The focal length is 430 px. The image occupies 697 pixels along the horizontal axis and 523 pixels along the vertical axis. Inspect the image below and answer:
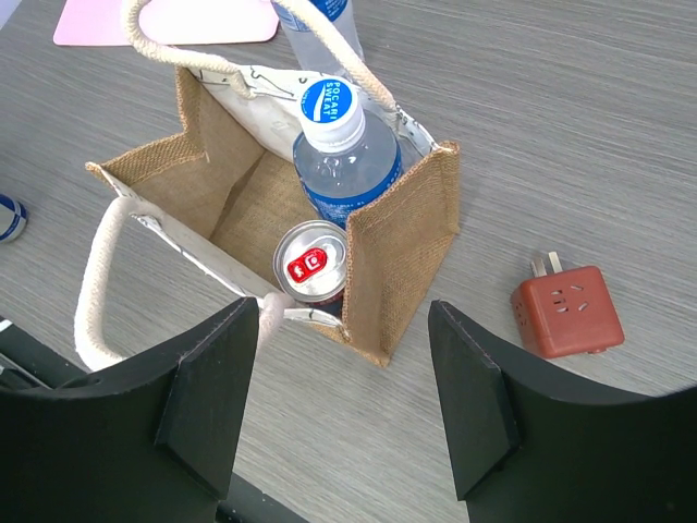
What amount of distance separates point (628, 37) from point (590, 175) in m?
0.148

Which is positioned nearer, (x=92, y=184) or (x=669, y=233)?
(x=669, y=233)

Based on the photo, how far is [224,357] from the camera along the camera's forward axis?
110 mm

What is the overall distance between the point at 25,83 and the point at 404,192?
561 millimetres

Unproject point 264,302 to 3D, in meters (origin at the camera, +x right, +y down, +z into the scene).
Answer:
(-0.040, 0.019, 0.200)

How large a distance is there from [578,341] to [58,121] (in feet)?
1.948

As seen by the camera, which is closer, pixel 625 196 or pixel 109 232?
pixel 109 232

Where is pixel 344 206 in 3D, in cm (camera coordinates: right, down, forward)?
(-0.3, -3.0, 23.5)

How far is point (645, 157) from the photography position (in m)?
0.365

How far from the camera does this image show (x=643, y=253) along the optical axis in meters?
0.345

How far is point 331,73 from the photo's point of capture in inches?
15.89

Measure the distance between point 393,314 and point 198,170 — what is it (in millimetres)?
187

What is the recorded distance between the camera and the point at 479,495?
9.2 cm

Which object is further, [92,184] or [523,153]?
[92,184]

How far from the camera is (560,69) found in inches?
15.81

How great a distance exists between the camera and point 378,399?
1.165 ft

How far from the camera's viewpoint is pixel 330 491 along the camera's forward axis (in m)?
0.343
